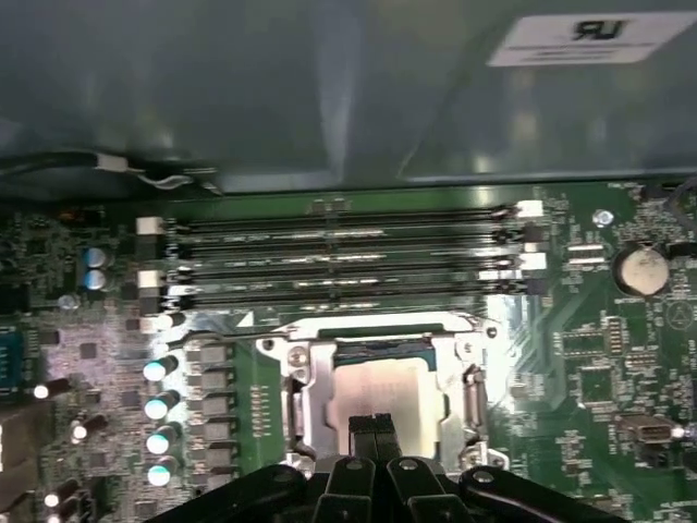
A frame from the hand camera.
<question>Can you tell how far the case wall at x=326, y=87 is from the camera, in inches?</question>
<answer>about 3.6 in</answer>
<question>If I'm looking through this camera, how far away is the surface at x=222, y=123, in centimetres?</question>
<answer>about 11.3 cm</answer>
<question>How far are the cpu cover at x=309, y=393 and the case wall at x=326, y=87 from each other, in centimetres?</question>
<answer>about 12.0 cm</answer>
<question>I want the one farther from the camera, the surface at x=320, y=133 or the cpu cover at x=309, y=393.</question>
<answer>the cpu cover at x=309, y=393</answer>
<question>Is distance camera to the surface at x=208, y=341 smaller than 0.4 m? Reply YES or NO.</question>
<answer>YES</answer>
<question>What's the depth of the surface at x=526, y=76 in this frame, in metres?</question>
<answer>about 0.088 m</answer>
